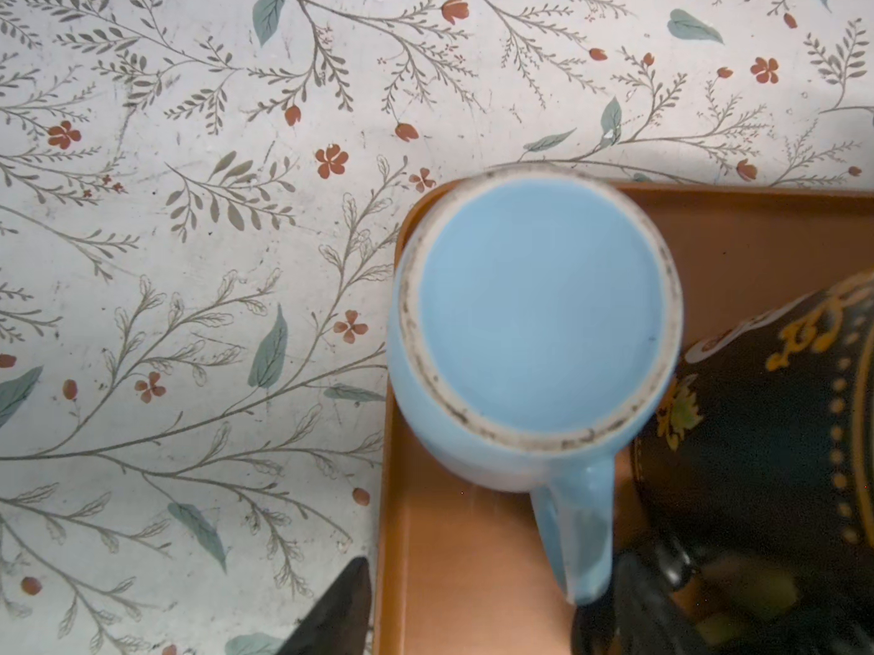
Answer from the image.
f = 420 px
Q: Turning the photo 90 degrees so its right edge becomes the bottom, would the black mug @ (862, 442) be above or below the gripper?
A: below
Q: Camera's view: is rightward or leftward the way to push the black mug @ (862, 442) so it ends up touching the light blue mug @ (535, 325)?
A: leftward
